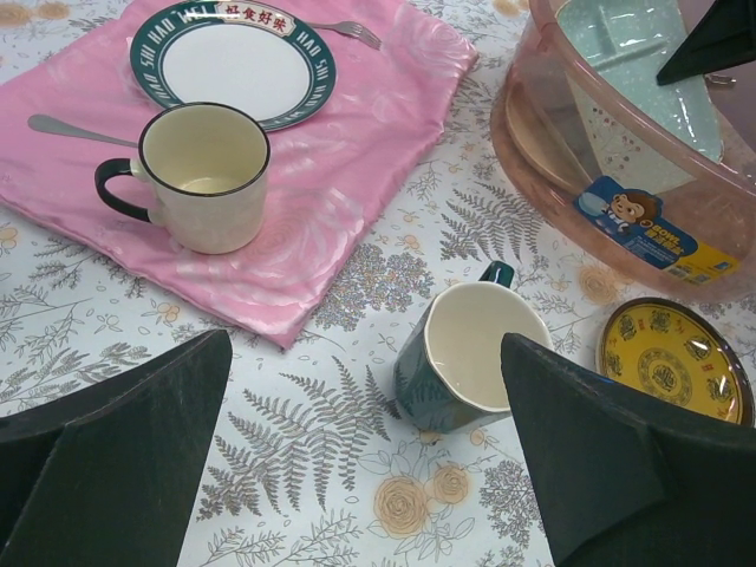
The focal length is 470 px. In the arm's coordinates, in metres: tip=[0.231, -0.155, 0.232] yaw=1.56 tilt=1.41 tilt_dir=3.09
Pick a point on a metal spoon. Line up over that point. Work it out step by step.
Metal spoon: pixel (40, 123)
Spot straight below the gripper: (296, 459)
Offset right in the picture ≈ -0.251 m
Offset up in the picture ≈ 0.267 m
Picture right, in the arm's axes = (cos(yaw), sin(yaw)) = (cos(1.56), sin(1.56)) = (0.011, 1.000)
Picture up, in the arm's axes = (-sin(yaw), cos(yaw)) = (-1.000, 0.011)
Move = offset right × picture right + offset up × picture up = -0.251 × (0.011, 1.000) + 0.267 × (-1.000, 0.011) = (-0.270, -0.248) m
New position = tip + move = (0.231, -0.155) + (-0.270, -0.248) = (-0.039, -0.403) m
Distance to move = √((-0.270)² + (-0.248)²) = 0.367 m
Lined up before the move (within 0.02 m)? 0.367 ≥ 0.02, so no
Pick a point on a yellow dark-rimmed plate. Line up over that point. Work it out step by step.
Yellow dark-rimmed plate: pixel (657, 349)
Spot straight below the gripper: (296, 459)
Offset right in the picture ≈ 0.320 m
Offset up in the picture ≈ 0.107 m
Picture right, in the arm's axes = (cos(yaw), sin(yaw)) = (cos(1.56), sin(1.56)) = (0.011, 1.000)
Picture up, in the arm's axes = (-sin(yaw), cos(yaw)) = (-1.000, 0.011)
Move = offset right × picture right + offset up × picture up = 0.320 × (0.011, 1.000) + 0.107 × (-1.000, 0.011) = (-0.103, 0.321) m
New position = tip + move = (0.231, -0.155) + (-0.103, 0.321) = (0.128, 0.166) m
Distance to move = √((-0.103)² + 0.321²) = 0.337 m
Lined up before the move (within 0.02 m)? 0.337 ≥ 0.02, so no
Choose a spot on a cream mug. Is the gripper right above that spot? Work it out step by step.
Cream mug: pixel (203, 160)
Spot straight below the gripper: (296, 459)
Offset right in the picture ≈ -0.100 m
Offset up in the picture ≈ 0.220 m
Picture right, in the arm's axes = (cos(yaw), sin(yaw)) = (cos(1.56), sin(1.56)) = (0.011, 1.000)
Picture up, in the arm's axes = (-sin(yaw), cos(yaw)) = (-1.000, 0.011)
Move = offset right × picture right + offset up × picture up = -0.100 × (0.011, 1.000) + 0.220 × (-1.000, 0.011) = (-0.221, -0.098) m
New position = tip + move = (0.231, -0.155) + (-0.221, -0.098) = (0.010, -0.253) m
Distance to move = √((-0.221)² + (-0.098)²) = 0.242 m
Lined up (within 0.02 m)? 0.242 ≥ 0.02, so no
